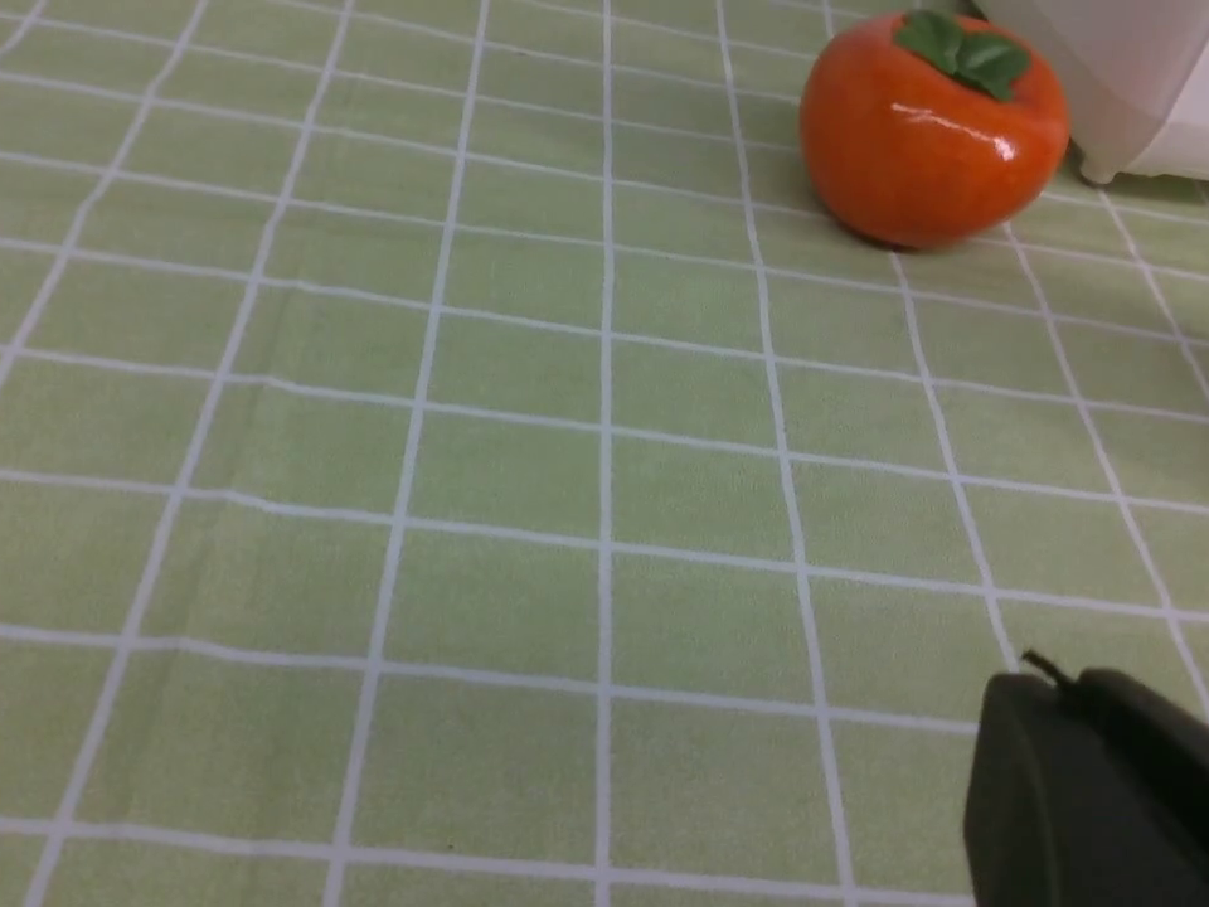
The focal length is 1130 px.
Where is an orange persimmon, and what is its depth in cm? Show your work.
Location: (936, 105)
Edges: (801, 146), (1067, 111)
Size in pixels = √((1067 − 801)² + (146 − 111)²) = 268 px
Actual size ≈ 8.4 cm
Depth = focal length × actual size ÷ size in pixels = 1130 × 8.4 ÷ 268 = 35.4 cm
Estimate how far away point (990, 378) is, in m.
0.343
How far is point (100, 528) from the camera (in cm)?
24.4
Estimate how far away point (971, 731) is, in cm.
25.3
